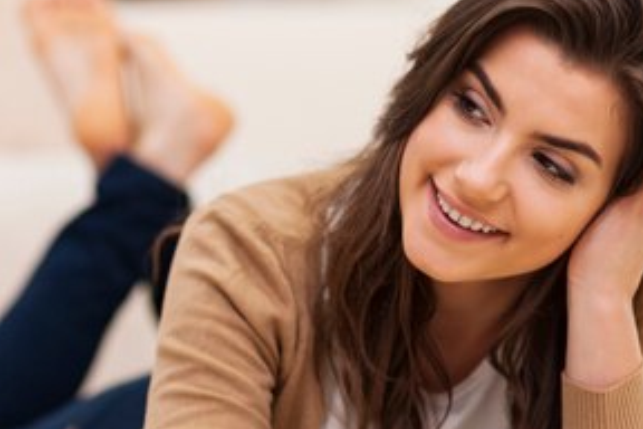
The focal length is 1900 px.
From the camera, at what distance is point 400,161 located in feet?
3.77

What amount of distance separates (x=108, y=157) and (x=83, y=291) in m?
0.15

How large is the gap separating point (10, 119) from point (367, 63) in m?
0.51

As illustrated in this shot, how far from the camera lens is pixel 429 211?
42.9 inches

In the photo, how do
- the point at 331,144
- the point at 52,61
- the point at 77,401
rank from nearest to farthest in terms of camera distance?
the point at 77,401
the point at 52,61
the point at 331,144

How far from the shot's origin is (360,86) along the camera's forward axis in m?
2.68

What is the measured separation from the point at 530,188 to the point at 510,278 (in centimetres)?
14

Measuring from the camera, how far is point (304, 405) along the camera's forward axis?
118cm

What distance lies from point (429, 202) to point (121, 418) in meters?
0.52

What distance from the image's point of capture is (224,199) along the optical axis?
121 cm

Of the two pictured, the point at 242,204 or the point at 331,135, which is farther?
the point at 331,135

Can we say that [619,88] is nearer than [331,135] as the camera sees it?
Yes

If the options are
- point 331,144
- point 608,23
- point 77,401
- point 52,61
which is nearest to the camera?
point 608,23

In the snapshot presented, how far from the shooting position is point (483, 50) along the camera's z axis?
3.58 feet

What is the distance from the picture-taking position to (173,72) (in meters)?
1.87

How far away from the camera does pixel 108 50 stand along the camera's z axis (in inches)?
76.2

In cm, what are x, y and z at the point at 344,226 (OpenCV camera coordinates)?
(1, 1, 117)

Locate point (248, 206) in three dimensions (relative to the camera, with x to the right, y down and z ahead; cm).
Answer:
(-5, 0, 120)

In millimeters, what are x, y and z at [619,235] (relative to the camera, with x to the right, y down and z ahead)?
(178, 13, 1144)

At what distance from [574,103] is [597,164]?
4cm

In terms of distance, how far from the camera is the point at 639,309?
1.25 metres

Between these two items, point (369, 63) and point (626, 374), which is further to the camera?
point (369, 63)

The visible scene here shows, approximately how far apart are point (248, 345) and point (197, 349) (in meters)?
0.03
